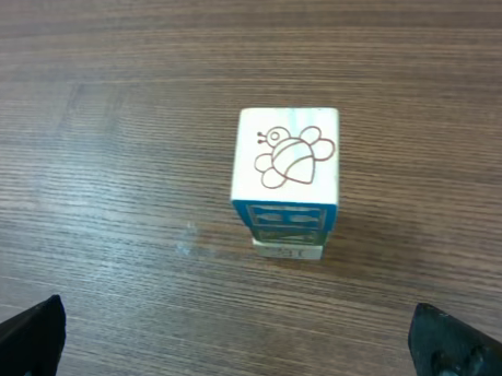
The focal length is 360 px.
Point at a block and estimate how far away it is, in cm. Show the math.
Pixel: (287, 153)
Edges: (233, 176), (338, 176)
Size in the image = 338 - 233 = 105 px
Real size ~ 3.0 cm
Distance = focal length * real size / size in the image = 360 * 3.0 / 105 = 10.3 cm
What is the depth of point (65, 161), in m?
0.225
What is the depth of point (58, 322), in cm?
9.3
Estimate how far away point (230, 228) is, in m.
0.190
